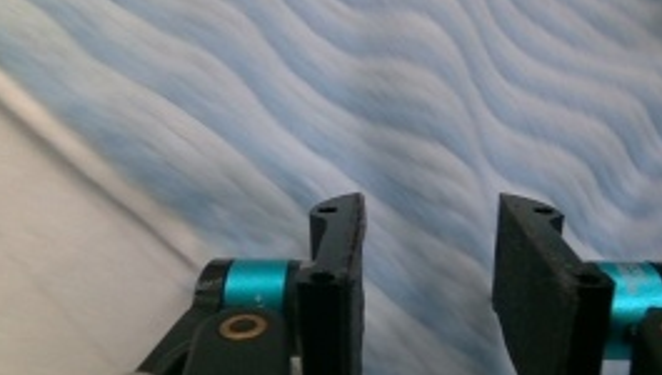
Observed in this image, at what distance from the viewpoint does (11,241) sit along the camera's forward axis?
12.2 centimetres

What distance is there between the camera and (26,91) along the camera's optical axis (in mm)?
146

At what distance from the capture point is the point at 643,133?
16.8cm

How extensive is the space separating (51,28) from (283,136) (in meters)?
0.07

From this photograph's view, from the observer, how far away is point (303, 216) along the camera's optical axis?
134 millimetres

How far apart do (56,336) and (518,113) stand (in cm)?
13.6

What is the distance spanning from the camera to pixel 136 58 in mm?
156

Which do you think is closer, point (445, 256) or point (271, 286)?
point (271, 286)

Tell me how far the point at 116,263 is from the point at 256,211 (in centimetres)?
3.3

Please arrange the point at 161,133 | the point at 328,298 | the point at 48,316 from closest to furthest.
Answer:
the point at 328,298 → the point at 48,316 → the point at 161,133

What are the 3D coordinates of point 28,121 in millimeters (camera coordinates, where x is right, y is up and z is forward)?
(-74, 16, 141)

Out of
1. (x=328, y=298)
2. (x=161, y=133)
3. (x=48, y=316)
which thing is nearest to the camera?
(x=328, y=298)

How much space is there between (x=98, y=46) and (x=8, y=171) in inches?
1.77

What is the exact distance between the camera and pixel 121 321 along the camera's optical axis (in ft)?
0.38

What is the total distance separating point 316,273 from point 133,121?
0.09 m

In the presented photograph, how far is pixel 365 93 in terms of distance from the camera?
159 millimetres

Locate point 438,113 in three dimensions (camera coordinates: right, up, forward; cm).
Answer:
(3.1, 2.1, 15.5)

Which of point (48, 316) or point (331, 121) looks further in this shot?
point (331, 121)

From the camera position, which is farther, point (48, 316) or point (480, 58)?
point (480, 58)

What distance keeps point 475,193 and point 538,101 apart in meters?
0.05

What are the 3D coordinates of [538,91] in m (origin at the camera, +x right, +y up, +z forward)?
(0.067, 0.031, 0.172)

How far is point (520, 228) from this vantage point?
0.09 metres

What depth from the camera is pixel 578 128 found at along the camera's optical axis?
16.4cm
